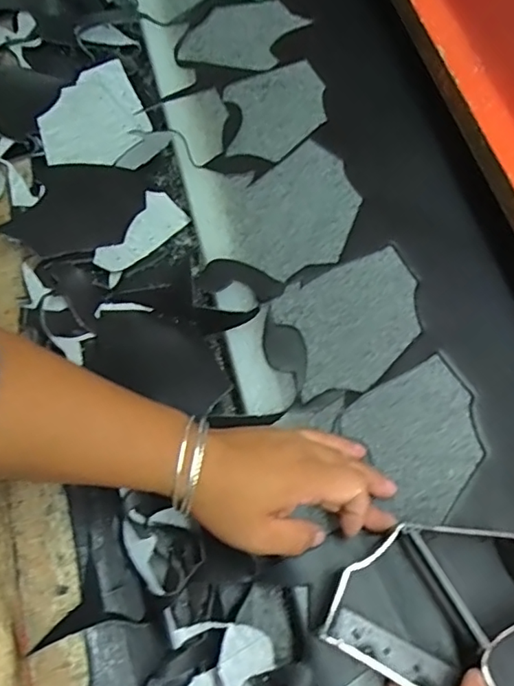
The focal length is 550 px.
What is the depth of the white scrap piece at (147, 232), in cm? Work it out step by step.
Opposite edges: (105, 270), (173, 201)
Physical size ≈ 9.1 cm
Size in pixels = √((173 - 105)² + (270 - 201)²) = 97 px
Distance from the camera = focal length × physical size / size in pixels = 550 × 9.1 / 97 = 51.6 cm
